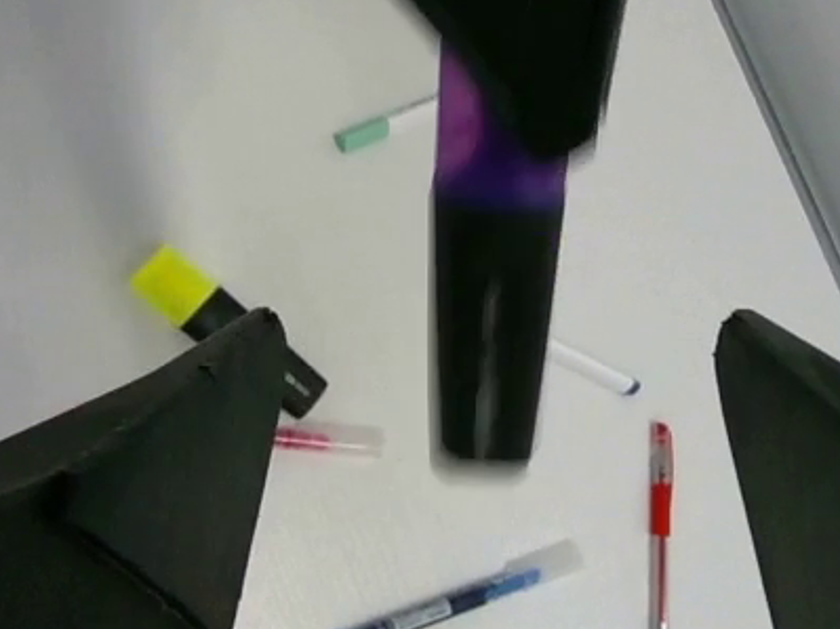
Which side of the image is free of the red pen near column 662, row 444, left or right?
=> left
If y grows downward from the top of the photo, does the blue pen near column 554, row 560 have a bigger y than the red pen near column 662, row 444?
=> yes
